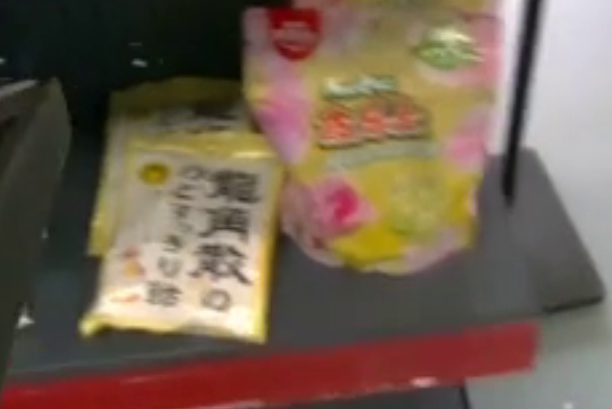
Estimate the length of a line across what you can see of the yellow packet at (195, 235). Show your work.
True span ≈ 12.0 cm
Edge pixels: (117, 228), (274, 243)
Apparent span = sqrt((274 - 117)^2 + (243 - 228)^2) = 158 px
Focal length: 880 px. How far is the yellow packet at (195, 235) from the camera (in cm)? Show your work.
Depth = focal length * true span / apparent span = 880 * 12.0 / 158 = 66.8 cm
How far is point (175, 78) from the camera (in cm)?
81.7
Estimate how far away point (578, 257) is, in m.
1.250
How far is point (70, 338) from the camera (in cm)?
63.3
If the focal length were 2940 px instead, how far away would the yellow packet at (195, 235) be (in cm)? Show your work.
Depth = focal length * true span / apparent span = 2940 * 12.0 / 158 = 223.3 cm
